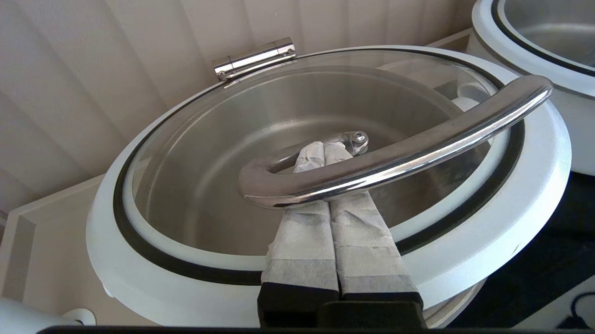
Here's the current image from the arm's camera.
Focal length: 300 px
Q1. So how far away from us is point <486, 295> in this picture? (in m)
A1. 0.31

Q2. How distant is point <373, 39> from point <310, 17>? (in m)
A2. 0.14

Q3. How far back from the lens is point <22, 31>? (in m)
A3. 0.33

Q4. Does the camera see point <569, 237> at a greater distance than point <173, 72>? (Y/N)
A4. N

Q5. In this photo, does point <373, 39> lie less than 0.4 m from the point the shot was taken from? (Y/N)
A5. N

